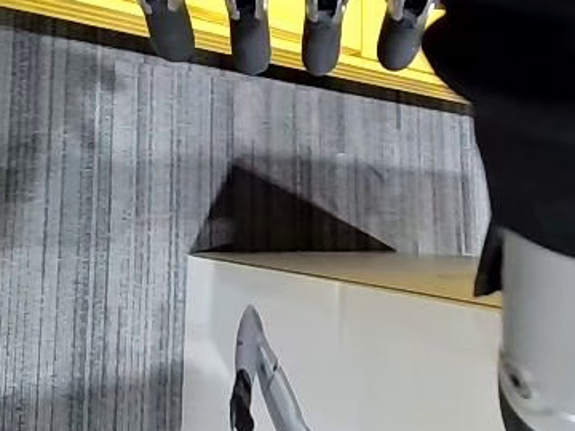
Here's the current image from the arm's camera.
1. Roughly how far is pixel [285, 219] from pixel [152, 245] in the actual scene in meters? Round it.
0.19
2. Give me the range from the camera to pixel [152, 245]. Give it in meters. Round it.
0.61
3. Camera-to-pixel [93, 0] range in meters? Round it.
0.41
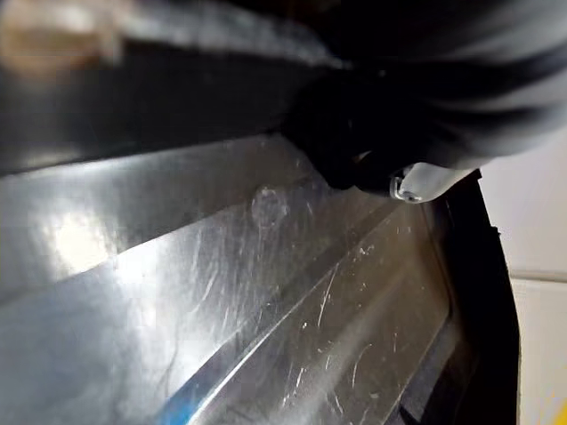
4. Roughly how far is pixel [228, 52] from pixel [229, 181] in the actual scene in meters? Round it.
0.03
5. Give me the range from the camera to pixel [228, 52]. Give it in meters. Round it.
0.07
6. Camera-to-pixel [299, 156] range in meters? Round it.
0.10
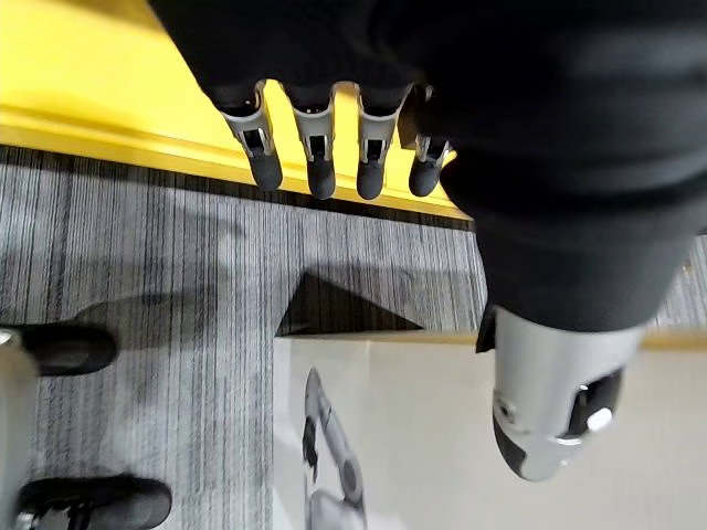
7. Roughly how far is pixel [90, 234] from pixel [288, 33] in the actual scene in meters? Round it.
0.60
8. Give me the range from the camera to pixel [288, 33]. Give it in meters. Round it.
0.07
9. Camera-to-pixel [500, 399] range in meters? Round it.
0.10
